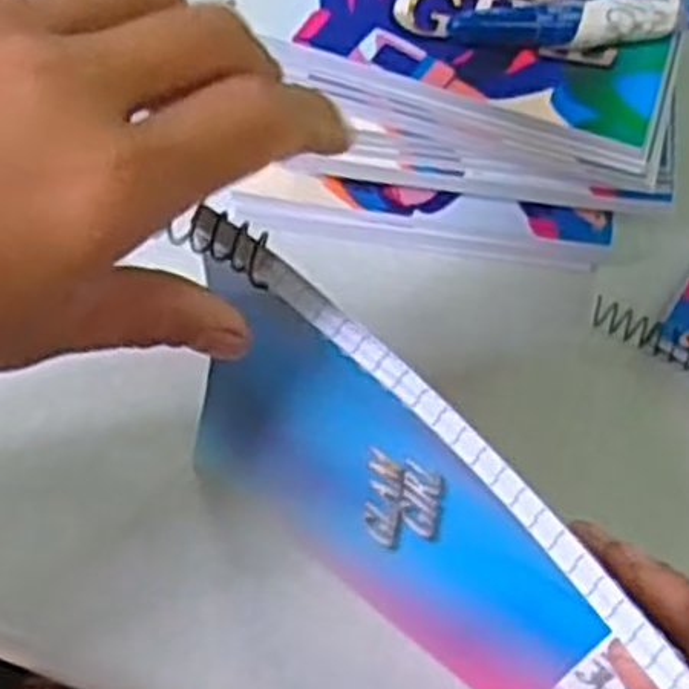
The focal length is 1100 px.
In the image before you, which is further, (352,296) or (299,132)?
(352,296)

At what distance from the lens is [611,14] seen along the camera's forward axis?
34.3 cm

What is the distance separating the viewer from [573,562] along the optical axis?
0.778 feet

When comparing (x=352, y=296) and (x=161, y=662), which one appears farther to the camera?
(x=352, y=296)

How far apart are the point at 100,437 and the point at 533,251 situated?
17.4 centimetres

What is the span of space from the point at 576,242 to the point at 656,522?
0.108m

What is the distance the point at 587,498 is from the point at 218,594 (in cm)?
13.2

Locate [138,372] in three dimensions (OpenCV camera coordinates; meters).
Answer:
(-0.073, 0.010, 0.397)

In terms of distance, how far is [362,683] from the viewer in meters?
0.362

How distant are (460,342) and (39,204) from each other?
0.233 m

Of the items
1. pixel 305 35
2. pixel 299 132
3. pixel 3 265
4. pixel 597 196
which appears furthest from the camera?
pixel 597 196

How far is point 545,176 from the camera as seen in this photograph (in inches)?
15.53

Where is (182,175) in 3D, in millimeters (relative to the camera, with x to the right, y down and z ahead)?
(-31, -33, 214)

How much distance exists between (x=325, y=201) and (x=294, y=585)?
14.3 centimetres

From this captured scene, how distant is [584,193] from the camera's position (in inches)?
15.61

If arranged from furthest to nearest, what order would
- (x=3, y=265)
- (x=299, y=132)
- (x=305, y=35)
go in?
(x=305, y=35)
(x=299, y=132)
(x=3, y=265)

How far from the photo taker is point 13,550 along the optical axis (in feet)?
1.238

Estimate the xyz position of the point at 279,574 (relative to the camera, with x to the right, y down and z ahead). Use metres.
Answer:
(-0.021, 0.077, 0.370)

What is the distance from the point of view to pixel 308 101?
0.789 ft

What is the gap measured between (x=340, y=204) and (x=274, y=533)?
4.96 inches

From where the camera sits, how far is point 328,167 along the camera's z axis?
16.30 inches

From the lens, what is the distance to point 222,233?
0.262 metres
